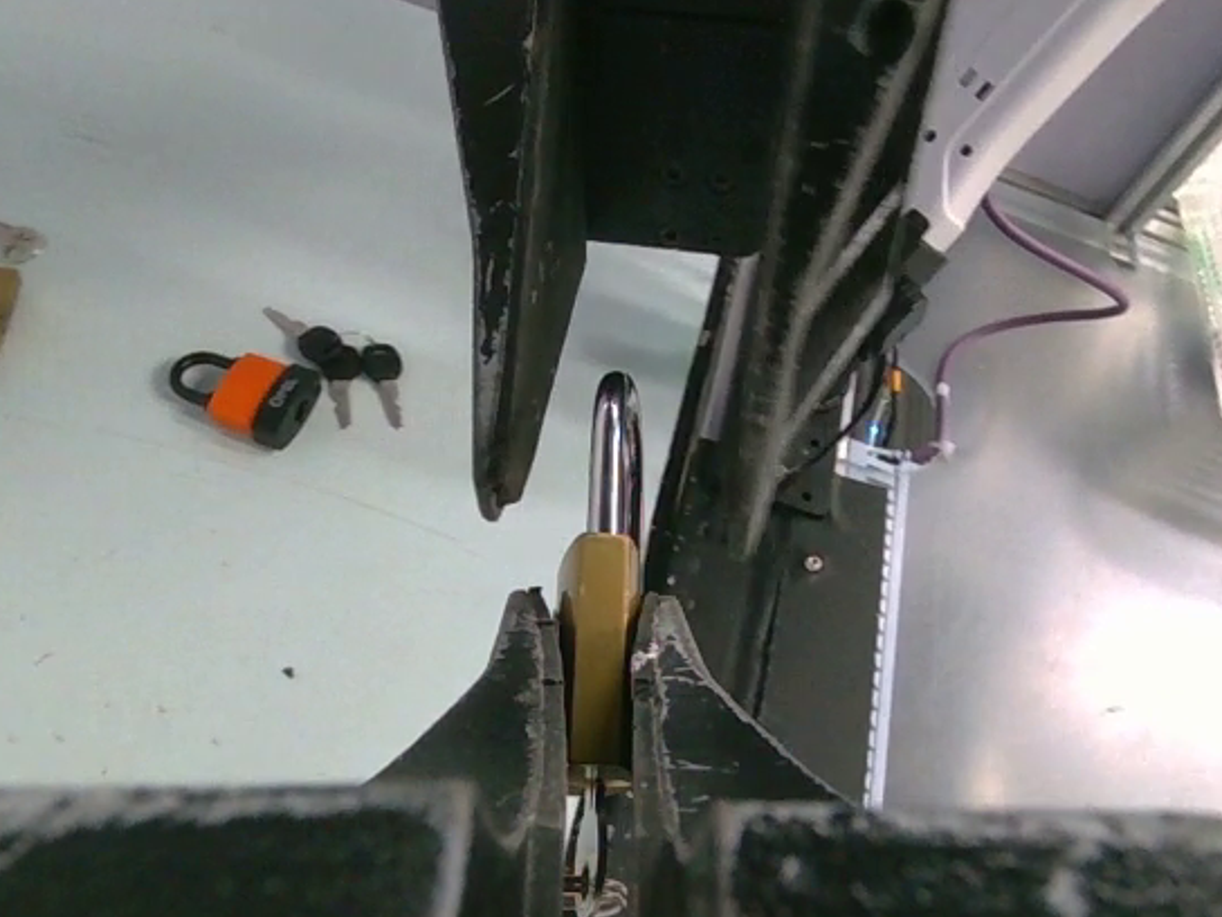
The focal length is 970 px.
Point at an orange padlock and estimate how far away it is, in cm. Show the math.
Position in the image: (266, 392)
Edges: (225, 426), (257, 354)
Span in pixels = sqrt((257 - 225)^2 + (426 - 354)^2) = 79 px
Real span: about 4.2 cm
Depth = focal length * real span / span in pixels = 970 * 4.2 / 79 = 51.6 cm
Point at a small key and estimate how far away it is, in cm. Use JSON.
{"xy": [378, 356], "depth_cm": 53.5}
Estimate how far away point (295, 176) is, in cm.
60.7
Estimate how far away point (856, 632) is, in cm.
51.6
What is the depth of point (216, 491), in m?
0.478
